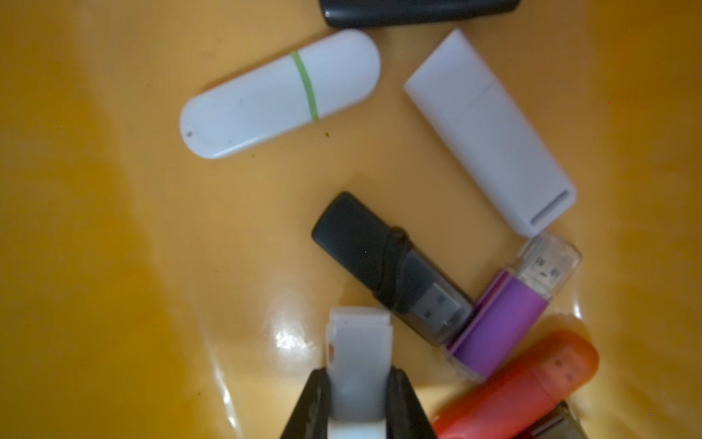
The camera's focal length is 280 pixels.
Depth to the spot at pixel (282,256), please. (Unit: cm)
Answer: 9.4
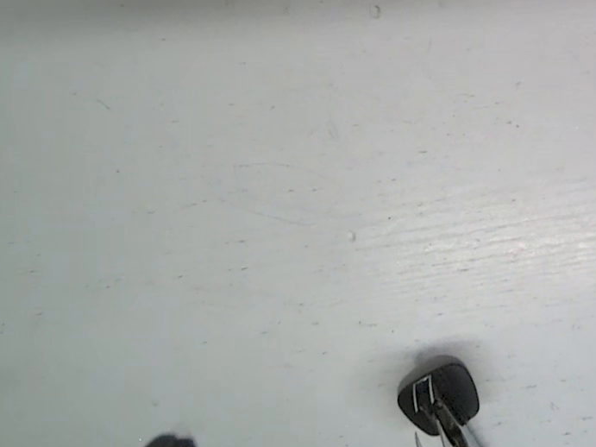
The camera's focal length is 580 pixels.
Depth to the spot at pixel (183,284), please. (Unit: cm)
Answer: 23.7
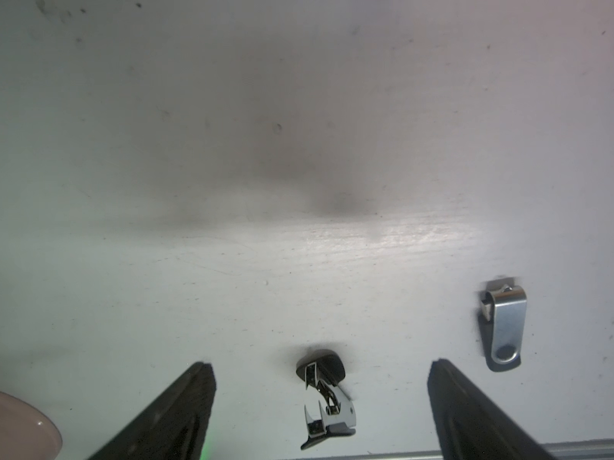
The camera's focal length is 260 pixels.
Depth to the spot at pixel (287,30), please. (Unit: cm)
Answer: 9.7
